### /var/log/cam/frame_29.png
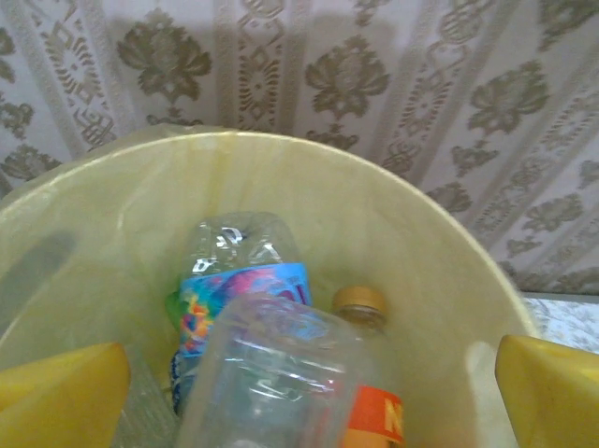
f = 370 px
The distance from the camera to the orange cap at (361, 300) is 258 mm.
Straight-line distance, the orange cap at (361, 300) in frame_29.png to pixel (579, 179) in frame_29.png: 301 mm.
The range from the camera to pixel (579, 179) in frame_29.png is 384 mm.
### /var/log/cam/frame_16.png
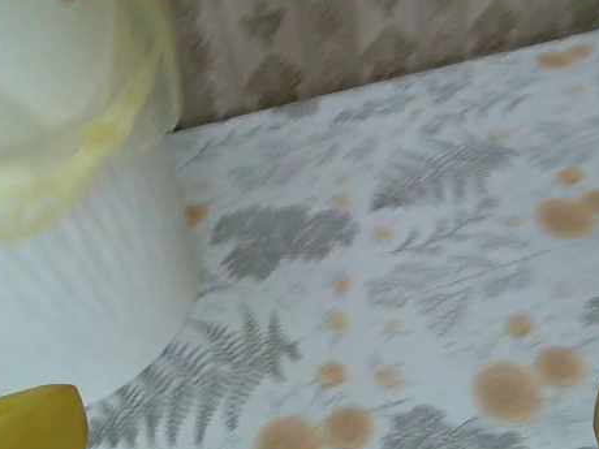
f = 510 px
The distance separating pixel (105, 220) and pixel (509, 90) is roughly 470 mm.
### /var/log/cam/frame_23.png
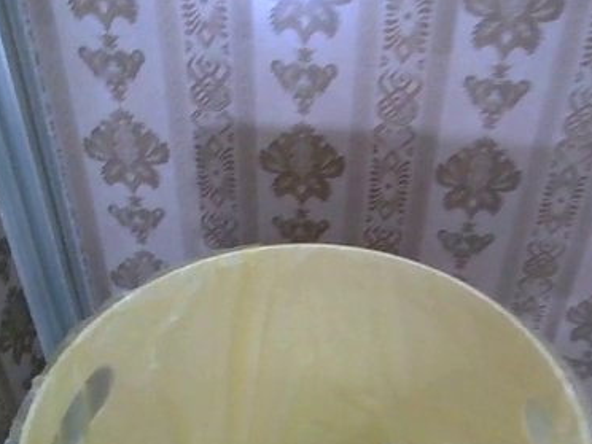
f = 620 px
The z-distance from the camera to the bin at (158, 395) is 392 mm.
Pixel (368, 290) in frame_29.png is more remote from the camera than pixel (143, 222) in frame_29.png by 35 mm.
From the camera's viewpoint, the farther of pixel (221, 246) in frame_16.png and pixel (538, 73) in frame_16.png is pixel (538, 73) in frame_16.png.
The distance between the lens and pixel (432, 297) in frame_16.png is 382 mm.
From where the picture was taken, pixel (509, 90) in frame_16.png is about 555 mm away.
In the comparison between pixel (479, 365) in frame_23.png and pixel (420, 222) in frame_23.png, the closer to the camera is pixel (479, 365) in frame_23.png.
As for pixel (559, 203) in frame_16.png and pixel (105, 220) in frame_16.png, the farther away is pixel (559, 203) in frame_16.png.
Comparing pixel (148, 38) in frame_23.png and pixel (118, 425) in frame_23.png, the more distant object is pixel (148, 38) in frame_23.png.
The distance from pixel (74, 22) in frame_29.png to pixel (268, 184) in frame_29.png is 179 mm.
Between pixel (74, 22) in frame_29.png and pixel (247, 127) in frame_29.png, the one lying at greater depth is pixel (247, 127) in frame_29.png.
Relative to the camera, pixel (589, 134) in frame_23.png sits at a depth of 456 mm.
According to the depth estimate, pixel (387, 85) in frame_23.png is 458 mm from the camera.
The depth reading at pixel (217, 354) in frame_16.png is 375 mm.
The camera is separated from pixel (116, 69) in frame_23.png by 480 mm.
